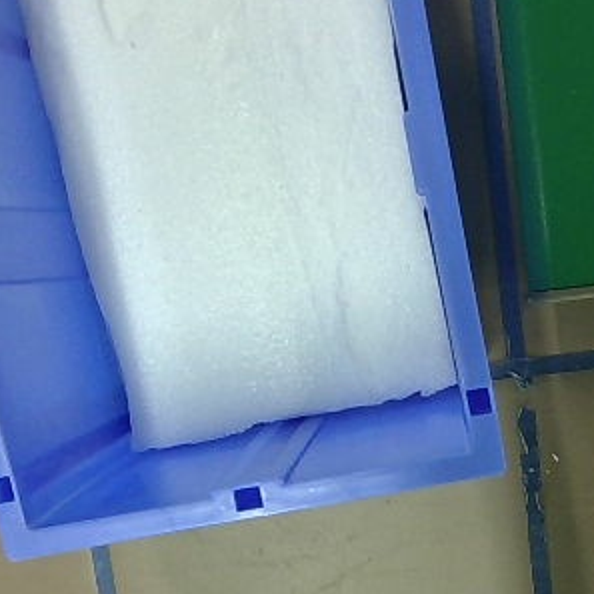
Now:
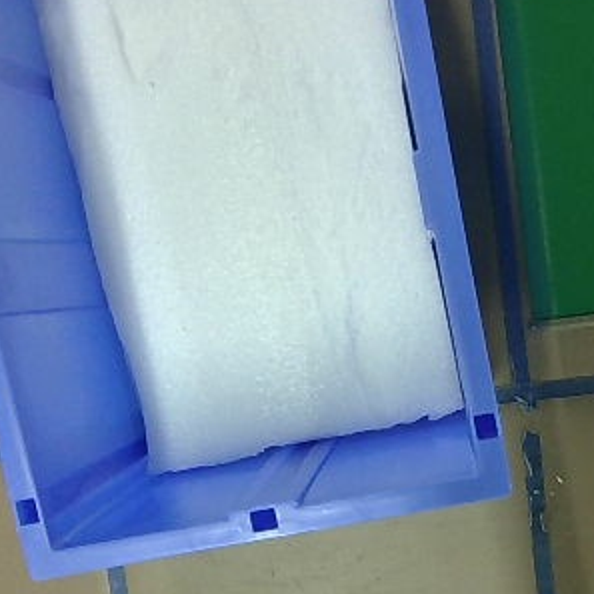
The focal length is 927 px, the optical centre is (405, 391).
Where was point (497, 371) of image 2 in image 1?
[491, 345]
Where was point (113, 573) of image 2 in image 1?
[96, 553]
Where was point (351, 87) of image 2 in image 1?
[340, 48]
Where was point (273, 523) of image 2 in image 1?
[257, 501]
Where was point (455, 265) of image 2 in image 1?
[447, 234]
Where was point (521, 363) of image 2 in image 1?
[516, 337]
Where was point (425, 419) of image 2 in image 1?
[417, 395]
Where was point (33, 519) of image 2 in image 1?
[8, 497]
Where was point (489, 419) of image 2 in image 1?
[482, 393]
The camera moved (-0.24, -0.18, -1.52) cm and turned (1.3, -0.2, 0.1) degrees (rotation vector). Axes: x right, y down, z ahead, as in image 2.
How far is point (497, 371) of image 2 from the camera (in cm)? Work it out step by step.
In image 1: (491, 345)
Lens distortion: small
With the camera's turn undone = (491, 345) rotated by (-1.3, 0.2, -0.1) degrees = (494, 366)
Disparity in y = 366 - 371 = -5 px, too small to triangulate
Depth ≈ 50.2 cm
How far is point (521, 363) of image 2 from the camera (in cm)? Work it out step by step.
In image 1: (516, 337)
Lens distortion: small
With the camera's turn undone = (516, 337) rotated by (-1.3, 0.2, -0.1) degrees = (519, 358)
Disparity in y = 358 - 363 = -5 px, too small to triangulate
Depth ≈ 50.1 cm
